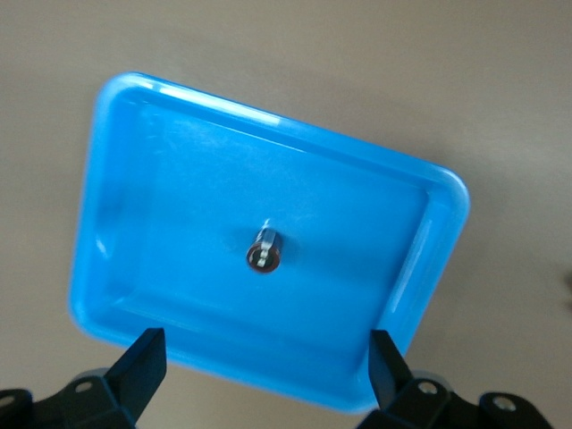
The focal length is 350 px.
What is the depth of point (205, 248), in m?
0.35
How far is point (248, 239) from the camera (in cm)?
34.6
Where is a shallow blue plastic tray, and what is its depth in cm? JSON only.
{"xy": [193, 169], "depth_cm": 33.0}
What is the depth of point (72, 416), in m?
0.09
